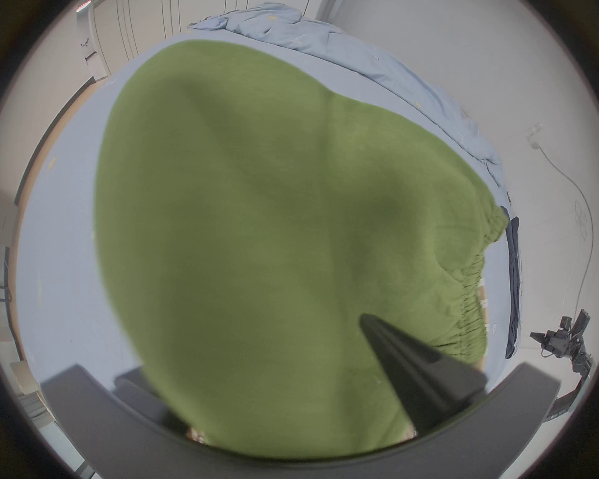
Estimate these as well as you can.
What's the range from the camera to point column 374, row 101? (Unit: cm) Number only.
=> 25.5
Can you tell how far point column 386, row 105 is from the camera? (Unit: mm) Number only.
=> 266
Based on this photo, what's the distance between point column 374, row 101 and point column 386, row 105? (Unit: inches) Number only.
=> 1.5
